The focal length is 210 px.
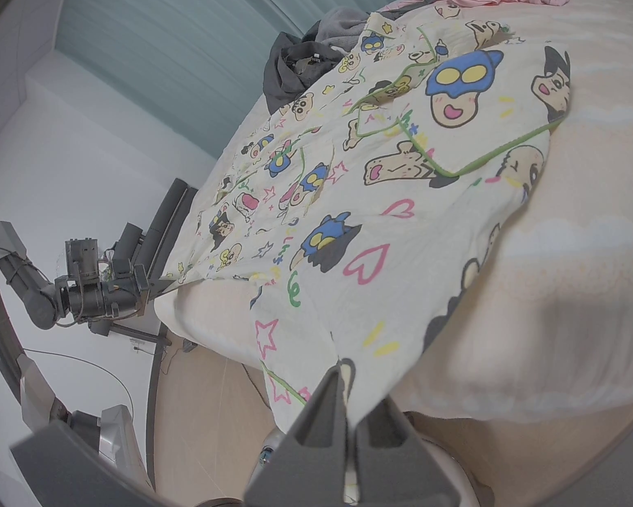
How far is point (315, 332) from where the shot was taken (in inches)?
4.26

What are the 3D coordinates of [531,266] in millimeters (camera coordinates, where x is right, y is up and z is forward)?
(92, -5, 63)

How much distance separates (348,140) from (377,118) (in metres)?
0.032

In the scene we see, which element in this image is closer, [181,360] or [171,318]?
[171,318]

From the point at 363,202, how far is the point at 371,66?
0.234 m

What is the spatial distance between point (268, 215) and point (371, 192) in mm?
137

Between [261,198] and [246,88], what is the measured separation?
1.863 meters

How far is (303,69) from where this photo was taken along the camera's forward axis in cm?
35.0

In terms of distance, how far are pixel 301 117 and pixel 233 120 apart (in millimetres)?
1954

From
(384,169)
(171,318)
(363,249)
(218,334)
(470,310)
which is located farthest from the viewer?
(171,318)

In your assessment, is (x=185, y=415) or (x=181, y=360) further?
(x=181, y=360)

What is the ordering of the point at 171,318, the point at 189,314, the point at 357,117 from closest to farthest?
the point at 357,117, the point at 189,314, the point at 171,318

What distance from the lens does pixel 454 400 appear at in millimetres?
76

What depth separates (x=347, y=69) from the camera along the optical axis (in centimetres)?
29.1

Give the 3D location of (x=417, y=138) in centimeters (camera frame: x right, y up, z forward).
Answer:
(6.4, 7.5, 11.7)

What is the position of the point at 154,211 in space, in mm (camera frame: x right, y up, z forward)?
(-1802, 454, 2045)

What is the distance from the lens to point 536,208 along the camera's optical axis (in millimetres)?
66

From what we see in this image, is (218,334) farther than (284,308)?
Yes

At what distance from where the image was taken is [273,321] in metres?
0.131

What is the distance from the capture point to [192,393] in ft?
3.838

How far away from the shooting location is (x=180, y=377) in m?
1.395

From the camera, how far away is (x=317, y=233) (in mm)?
143

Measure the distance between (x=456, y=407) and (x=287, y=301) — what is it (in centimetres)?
11.5
